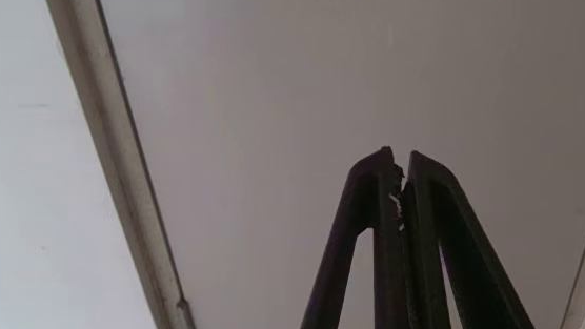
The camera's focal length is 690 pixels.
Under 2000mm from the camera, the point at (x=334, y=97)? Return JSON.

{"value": true}

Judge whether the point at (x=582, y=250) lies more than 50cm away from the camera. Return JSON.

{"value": true}

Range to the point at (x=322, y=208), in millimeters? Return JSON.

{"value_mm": 772}

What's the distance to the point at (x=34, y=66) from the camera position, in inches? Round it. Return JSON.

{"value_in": 25}

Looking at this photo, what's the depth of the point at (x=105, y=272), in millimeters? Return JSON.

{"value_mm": 816}

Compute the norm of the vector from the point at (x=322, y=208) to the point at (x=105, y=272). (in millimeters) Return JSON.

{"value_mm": 268}

